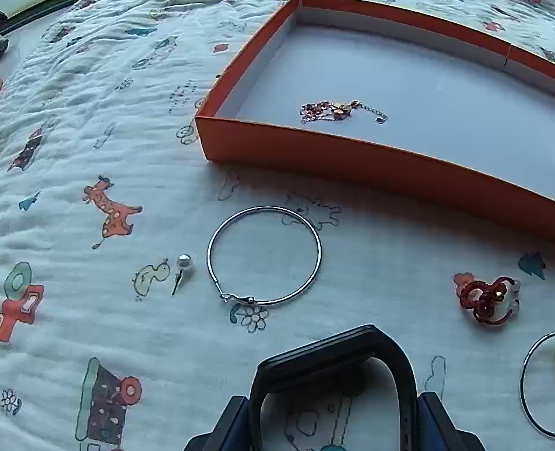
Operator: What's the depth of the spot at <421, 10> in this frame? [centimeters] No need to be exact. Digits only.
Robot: 32
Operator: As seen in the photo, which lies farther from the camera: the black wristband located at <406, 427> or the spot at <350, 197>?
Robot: spot at <350, 197>
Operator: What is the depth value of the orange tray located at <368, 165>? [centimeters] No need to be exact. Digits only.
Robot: 16
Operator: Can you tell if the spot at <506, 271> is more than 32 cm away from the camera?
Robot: nope
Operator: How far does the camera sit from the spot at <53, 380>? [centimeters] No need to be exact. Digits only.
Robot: 13
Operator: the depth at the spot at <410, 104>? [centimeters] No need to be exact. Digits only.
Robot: 22
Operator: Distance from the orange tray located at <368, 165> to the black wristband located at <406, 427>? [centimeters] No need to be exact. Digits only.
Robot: 11
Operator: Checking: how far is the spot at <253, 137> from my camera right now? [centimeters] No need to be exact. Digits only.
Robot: 17
